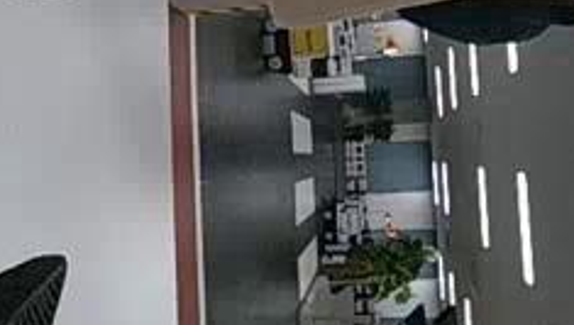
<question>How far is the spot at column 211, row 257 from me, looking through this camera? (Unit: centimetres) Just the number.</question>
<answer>338.7</answer>
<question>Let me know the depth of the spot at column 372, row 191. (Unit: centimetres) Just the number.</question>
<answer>913.8</answer>
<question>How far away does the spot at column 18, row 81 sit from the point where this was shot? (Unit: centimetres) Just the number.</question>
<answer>36.7</answer>
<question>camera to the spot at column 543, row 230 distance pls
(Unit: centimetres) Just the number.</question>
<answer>563.0</answer>
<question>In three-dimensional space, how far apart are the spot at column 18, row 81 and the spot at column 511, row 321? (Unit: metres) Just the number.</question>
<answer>7.957</answer>
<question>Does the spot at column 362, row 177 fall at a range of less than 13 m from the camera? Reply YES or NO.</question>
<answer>YES.</answer>
